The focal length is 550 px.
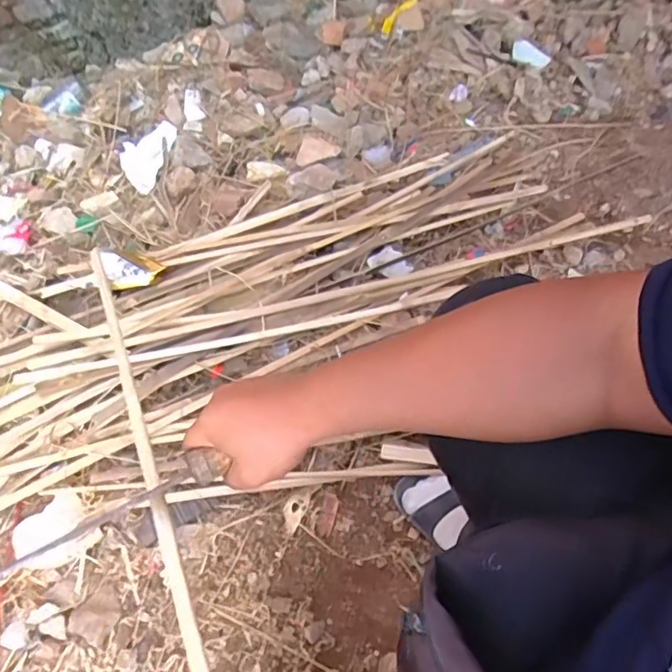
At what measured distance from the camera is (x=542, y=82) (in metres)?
1.18

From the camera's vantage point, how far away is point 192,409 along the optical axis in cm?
85.9

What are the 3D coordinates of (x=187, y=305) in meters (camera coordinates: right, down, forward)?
(-0.247, -0.050, 0.917)

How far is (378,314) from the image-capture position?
2.961 ft

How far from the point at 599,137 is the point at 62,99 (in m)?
1.19

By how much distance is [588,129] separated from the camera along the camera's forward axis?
1.14 m

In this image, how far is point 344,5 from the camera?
4.556 ft

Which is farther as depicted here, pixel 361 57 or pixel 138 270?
pixel 361 57

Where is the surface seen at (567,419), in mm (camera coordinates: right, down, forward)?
(153, 55, 365)

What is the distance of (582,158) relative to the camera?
1.10 metres

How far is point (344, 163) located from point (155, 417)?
605 mm

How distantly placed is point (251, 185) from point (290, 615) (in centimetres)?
77.1

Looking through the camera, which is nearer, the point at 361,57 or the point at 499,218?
the point at 499,218

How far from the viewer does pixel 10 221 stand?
3.567 ft

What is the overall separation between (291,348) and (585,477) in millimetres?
579

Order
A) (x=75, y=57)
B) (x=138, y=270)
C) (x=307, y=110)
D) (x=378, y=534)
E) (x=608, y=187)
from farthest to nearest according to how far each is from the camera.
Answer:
(x=75, y=57), (x=307, y=110), (x=608, y=187), (x=138, y=270), (x=378, y=534)

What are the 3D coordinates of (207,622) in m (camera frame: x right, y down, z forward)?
(-0.171, 0.380, 0.733)

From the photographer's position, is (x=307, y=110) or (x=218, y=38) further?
(x=218, y=38)

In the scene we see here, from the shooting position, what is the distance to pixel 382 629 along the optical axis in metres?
0.72

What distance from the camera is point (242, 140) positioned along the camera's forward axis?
3.885ft

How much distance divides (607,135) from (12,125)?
128.6 cm

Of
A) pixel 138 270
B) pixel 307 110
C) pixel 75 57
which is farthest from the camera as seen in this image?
pixel 75 57

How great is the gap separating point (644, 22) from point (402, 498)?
49.35 inches
